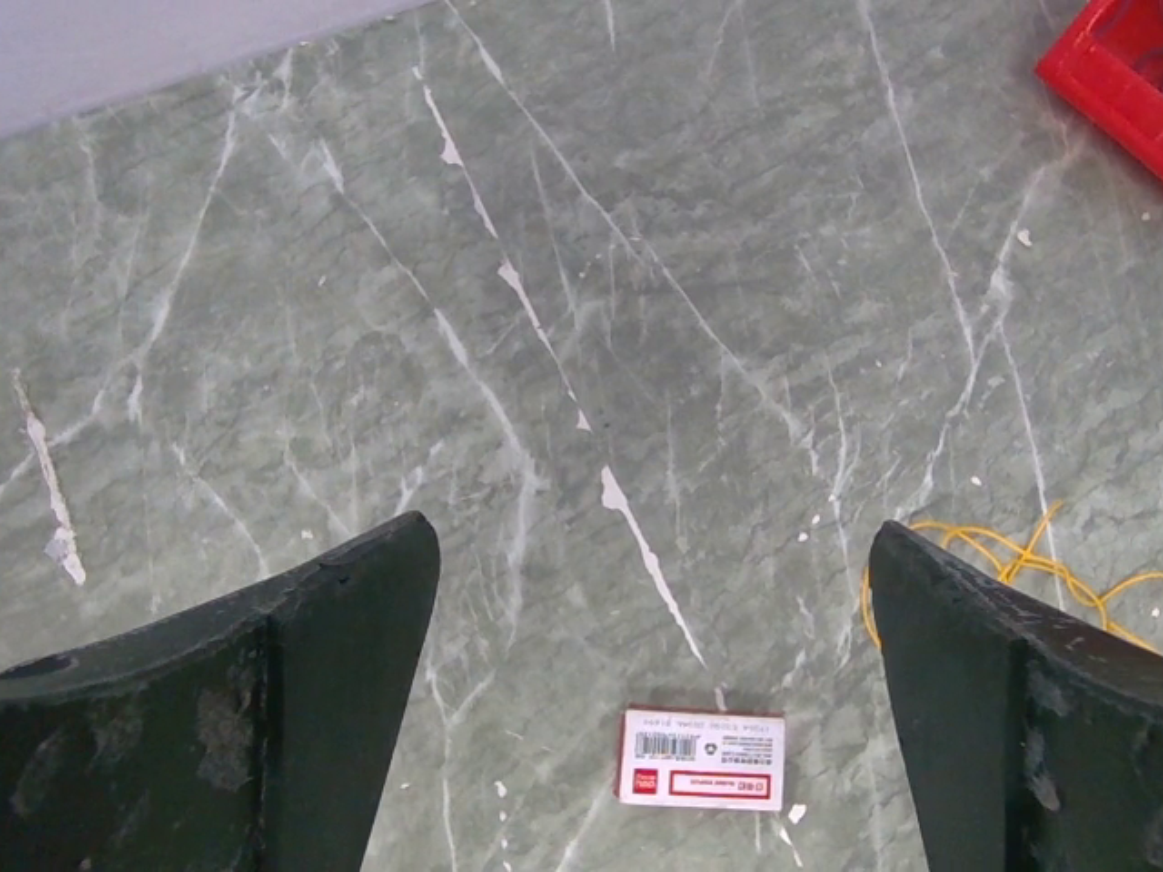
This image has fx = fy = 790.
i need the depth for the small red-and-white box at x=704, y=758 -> 32.9 centimeters
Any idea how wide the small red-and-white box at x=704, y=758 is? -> 3.9 centimeters
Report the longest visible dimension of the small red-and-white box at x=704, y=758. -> 6.9 centimeters
